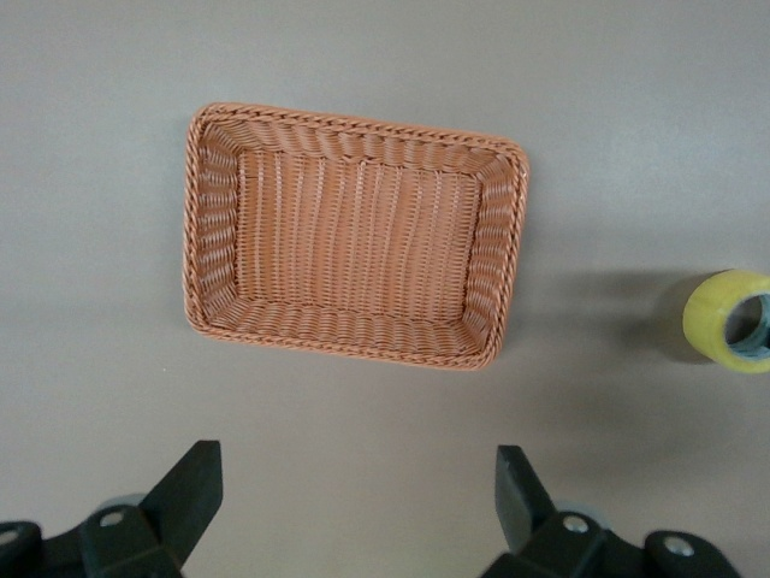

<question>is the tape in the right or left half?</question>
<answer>right</answer>
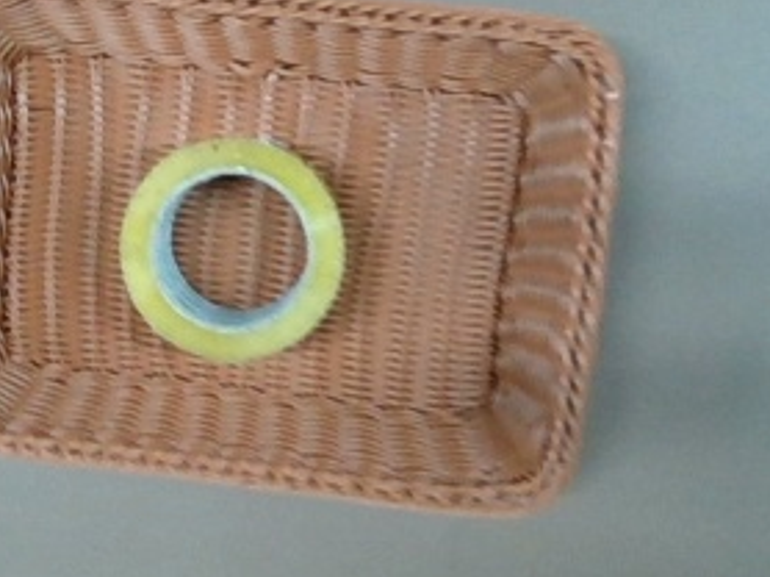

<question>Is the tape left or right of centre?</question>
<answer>left</answer>
